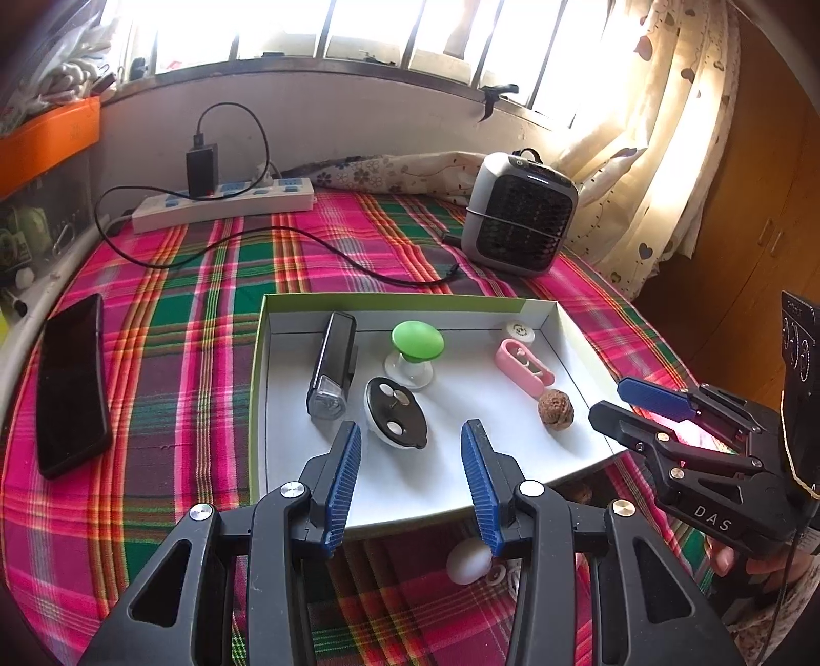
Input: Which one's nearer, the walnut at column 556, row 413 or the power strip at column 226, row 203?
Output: walnut
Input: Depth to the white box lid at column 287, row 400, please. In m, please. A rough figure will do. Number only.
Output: 0.18
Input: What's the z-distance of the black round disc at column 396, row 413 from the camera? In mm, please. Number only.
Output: 167
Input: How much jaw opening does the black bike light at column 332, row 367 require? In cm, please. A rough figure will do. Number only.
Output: 2
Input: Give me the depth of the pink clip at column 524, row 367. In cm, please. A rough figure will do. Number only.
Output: 22
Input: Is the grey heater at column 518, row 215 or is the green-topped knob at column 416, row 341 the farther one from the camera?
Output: grey heater
